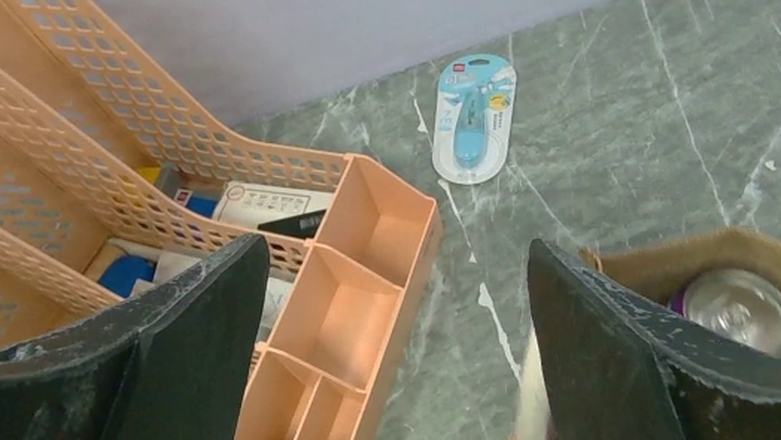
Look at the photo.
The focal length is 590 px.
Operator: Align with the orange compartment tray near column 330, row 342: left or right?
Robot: left
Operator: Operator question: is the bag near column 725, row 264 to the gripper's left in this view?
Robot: No
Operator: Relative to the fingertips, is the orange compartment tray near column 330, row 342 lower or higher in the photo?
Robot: Lower
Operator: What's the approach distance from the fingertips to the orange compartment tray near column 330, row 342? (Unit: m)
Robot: 0.109
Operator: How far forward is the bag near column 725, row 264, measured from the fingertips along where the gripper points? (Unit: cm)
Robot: 9.9
